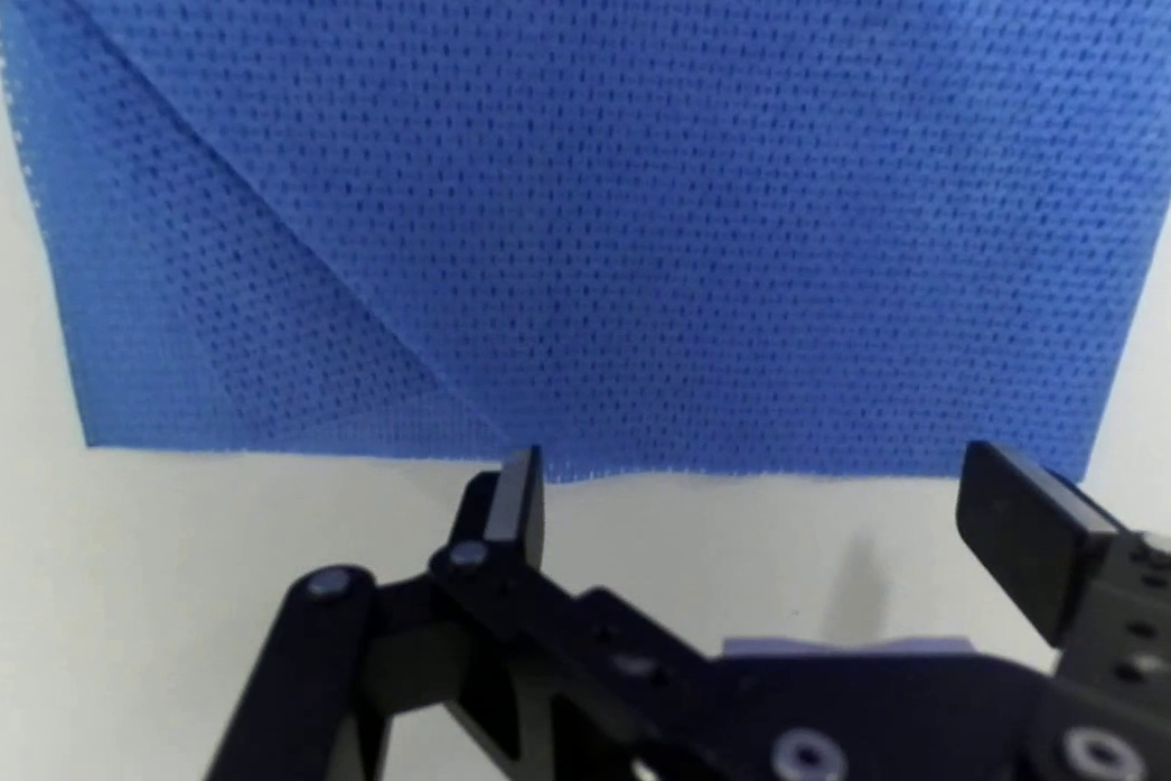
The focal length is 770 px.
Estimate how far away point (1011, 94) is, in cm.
16.1
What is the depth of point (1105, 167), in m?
0.167
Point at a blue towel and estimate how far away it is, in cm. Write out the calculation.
Position in the image: (720, 224)
Edge pixels: (41, 226), (1159, 226)
Apparent span = 1159 - 41 = 1118 px
Actual span: about 24.2 cm
Distance = focal length * actual span / apparent span = 770 * 24.2 / 1118 = 16.7 cm
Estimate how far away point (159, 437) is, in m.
0.177
